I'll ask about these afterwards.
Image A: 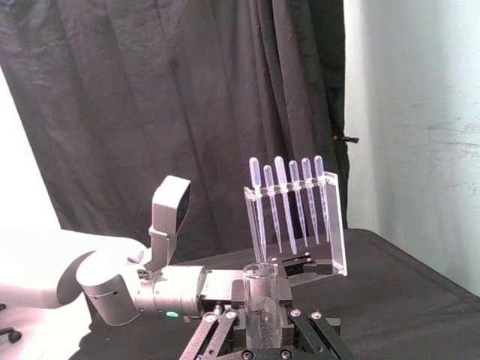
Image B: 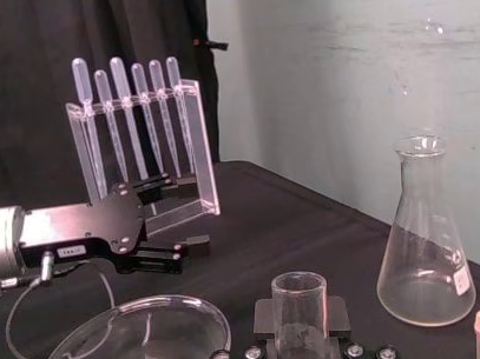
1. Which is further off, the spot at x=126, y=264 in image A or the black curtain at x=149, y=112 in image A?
The black curtain at x=149, y=112 in image A is deeper.
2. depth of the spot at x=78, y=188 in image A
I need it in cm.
125.2cm or so.
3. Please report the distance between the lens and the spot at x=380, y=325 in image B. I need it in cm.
That's 40.4cm.
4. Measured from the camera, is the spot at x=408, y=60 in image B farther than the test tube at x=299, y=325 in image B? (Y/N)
Y
